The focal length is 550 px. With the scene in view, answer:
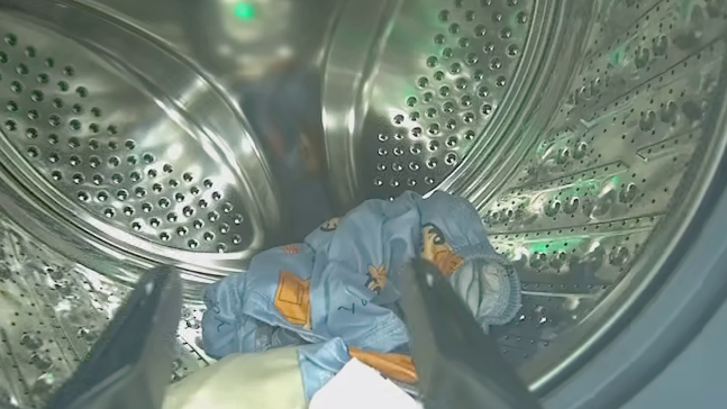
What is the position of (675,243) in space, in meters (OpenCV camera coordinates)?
(0.113, 0.014, 0.217)

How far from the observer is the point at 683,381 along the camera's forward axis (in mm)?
195

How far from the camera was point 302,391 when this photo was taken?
0.29 metres

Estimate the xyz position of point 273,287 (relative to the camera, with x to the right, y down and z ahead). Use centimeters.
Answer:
(-6.3, 5.7, 38.0)

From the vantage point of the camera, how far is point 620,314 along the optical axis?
232 millimetres

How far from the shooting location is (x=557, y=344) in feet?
0.81

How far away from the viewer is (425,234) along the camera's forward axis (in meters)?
0.39

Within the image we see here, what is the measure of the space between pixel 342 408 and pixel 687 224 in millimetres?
172

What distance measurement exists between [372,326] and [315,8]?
226mm

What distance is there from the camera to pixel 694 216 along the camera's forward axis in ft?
0.69

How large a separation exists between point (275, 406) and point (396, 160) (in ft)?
0.83

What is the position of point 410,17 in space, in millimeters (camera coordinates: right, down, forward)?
(35, -145, 433)

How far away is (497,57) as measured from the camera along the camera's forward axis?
1.539ft

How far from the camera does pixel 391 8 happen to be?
423 millimetres

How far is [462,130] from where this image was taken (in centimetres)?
49.6

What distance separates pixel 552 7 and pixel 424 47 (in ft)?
0.33
